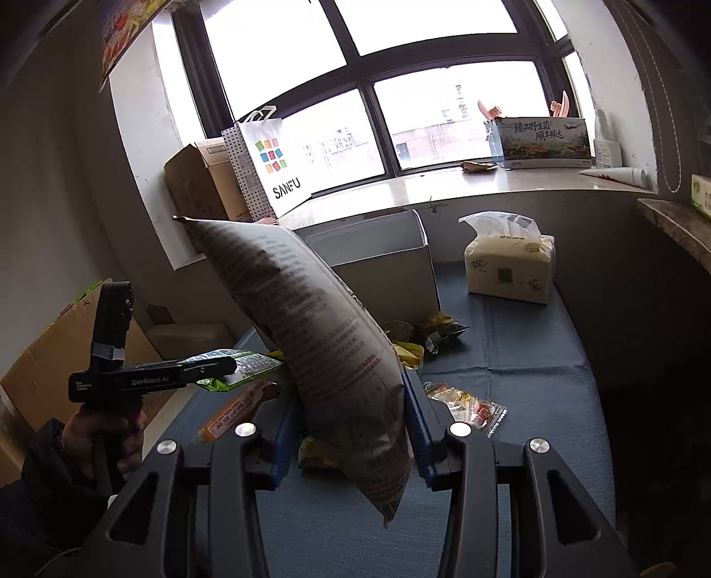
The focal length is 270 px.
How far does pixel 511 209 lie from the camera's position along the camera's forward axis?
42.5 centimetres

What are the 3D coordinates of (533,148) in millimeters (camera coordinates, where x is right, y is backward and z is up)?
(515, -546, 449)

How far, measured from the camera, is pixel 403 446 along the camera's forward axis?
0.106 metres

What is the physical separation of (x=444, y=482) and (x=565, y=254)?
0.561 meters

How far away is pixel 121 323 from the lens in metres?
0.183

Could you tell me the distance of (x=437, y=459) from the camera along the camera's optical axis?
71 mm

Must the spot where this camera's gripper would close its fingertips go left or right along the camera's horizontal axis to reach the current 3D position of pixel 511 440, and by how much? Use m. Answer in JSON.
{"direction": "right", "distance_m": 0.148}

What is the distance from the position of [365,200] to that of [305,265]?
63.9 cm

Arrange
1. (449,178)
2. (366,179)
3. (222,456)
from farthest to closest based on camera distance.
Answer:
(366,179), (449,178), (222,456)

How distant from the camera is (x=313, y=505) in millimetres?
208

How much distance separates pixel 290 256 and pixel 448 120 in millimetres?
1058

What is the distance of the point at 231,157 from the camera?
0.815 metres

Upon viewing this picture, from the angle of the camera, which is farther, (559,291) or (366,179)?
(366,179)

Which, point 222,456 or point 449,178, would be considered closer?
point 222,456

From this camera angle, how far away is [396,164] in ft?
3.163

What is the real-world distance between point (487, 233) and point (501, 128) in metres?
0.464

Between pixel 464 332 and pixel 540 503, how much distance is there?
322mm

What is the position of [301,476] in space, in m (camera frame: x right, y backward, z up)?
(-0.050, -0.239, -0.172)

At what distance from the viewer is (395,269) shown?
34.1cm

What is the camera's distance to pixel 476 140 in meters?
0.812

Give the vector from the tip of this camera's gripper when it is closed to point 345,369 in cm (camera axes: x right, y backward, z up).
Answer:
(-0.3, 3.1, 1.4)

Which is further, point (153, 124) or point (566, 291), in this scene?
point (153, 124)

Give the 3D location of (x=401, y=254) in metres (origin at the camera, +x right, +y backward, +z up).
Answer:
(0.064, -0.329, 0.065)

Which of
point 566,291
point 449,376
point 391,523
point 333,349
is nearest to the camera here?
point 333,349

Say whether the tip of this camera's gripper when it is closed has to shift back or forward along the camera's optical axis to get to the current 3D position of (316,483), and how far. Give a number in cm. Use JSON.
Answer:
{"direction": "forward", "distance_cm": 9.9}

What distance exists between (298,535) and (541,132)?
3.162 feet

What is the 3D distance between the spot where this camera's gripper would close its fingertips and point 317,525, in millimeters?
173
